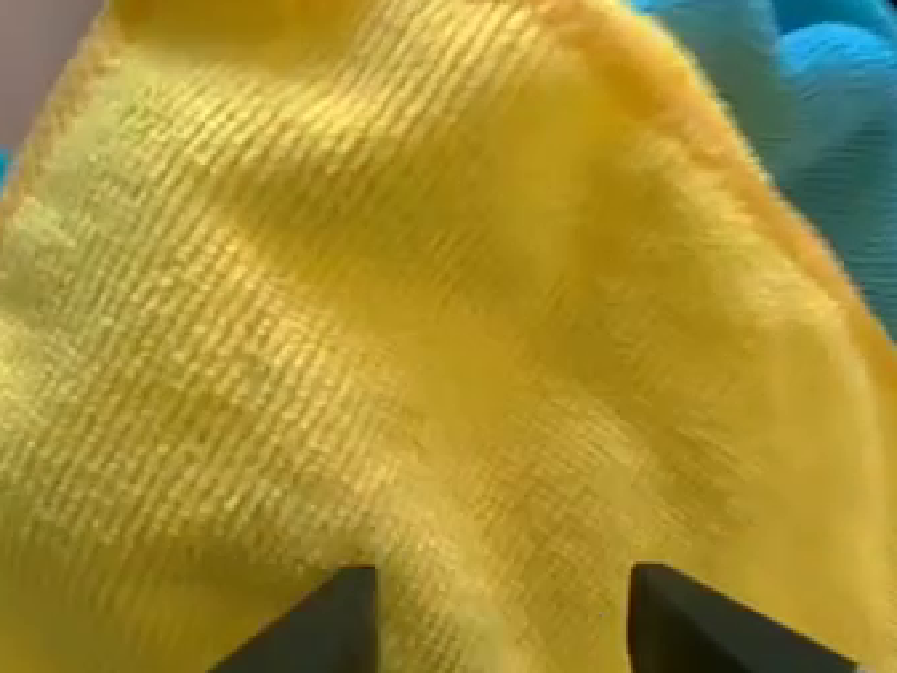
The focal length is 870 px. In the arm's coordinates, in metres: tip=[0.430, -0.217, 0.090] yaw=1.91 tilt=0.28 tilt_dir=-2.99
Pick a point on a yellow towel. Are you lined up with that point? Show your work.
Yellow towel: pixel (419, 349)
Going straight down, the gripper lands at: (503, 580)
Offset right in the image ≈ -0.012 m
Offset up in the image ≈ 0.032 m
Image right, in the arm's axes = (cos(yaw), sin(yaw)) = (cos(1.91), sin(1.91)) = (-0.333, 0.943)
Image up, in the arm's axes = (-sin(yaw), cos(yaw)) = (-0.943, -0.333)
Move = offset right · image right + offset up · image up = -0.012 · (-0.333, 0.943) + 0.032 · (-0.943, -0.333) = (-0.026, -0.022) m
Target = tip + move = (0.430, -0.217) + (-0.026, -0.022) = (0.404, -0.239) m
Distance to move = √((-0.026)² + (-0.022)²) = 0.034 m
Lined up (within 0.02 m)? 0.034 ≥ 0.02, so no
